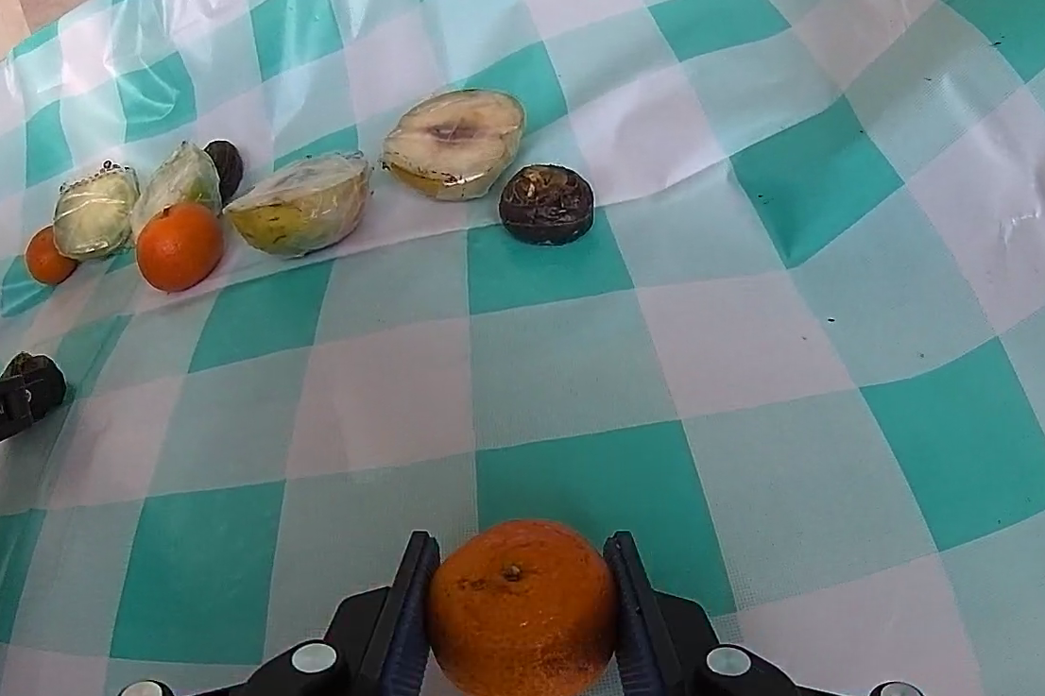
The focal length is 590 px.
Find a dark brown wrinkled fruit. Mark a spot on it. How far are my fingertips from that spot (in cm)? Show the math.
Where the fingertips would meet: at (525, 569), depth ≈ 12.9 cm
Dark brown wrinkled fruit: at (544, 200), depth ≈ 20.4 cm
Forward = object depth − fingertip depth = 20.4 − 12.9 = 7.5 cm
Right of the fingertips ≈ 0.8 cm
Down from the fingertips ≈ -11.2 cm
Total distance = √(forward² + right² + down²) = √(7.5² + 0.8² + (-11.2)²) = 13.5 cm
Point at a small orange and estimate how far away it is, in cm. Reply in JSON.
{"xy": [182, 243], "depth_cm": 22.5}
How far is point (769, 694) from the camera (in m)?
0.07
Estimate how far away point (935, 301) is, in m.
0.15
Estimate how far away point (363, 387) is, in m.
0.18
